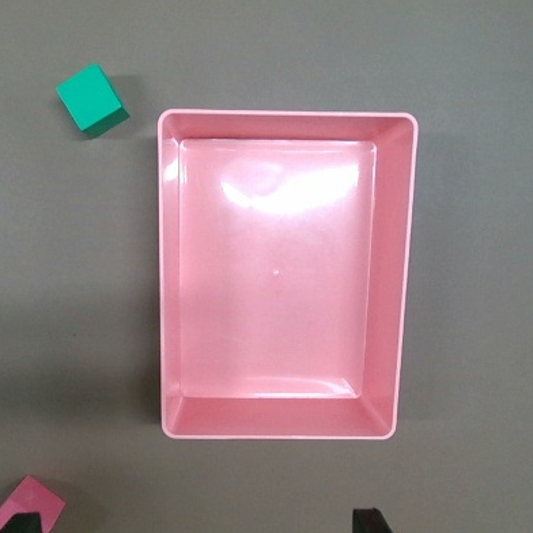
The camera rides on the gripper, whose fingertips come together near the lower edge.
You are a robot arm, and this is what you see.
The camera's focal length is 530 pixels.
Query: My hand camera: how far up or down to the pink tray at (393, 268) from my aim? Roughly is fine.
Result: Up by 0.07 m
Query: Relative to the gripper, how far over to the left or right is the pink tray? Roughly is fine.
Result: Right by 0.18 m
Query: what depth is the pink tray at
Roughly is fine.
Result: About 0.54 m
